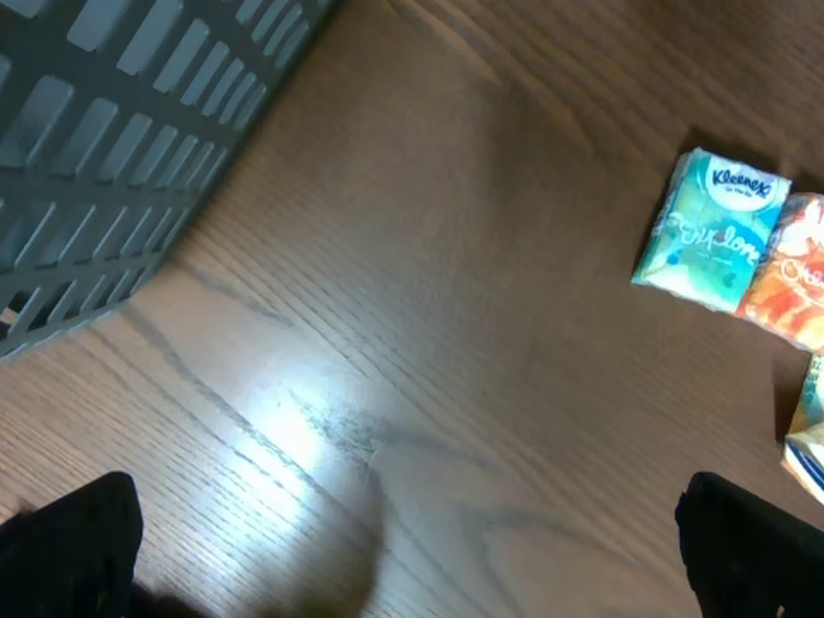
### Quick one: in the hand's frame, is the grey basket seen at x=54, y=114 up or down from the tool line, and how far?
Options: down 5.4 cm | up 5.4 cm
up 5.4 cm

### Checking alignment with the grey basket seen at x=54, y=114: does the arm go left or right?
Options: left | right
left

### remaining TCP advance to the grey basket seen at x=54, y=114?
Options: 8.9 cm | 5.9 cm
8.9 cm

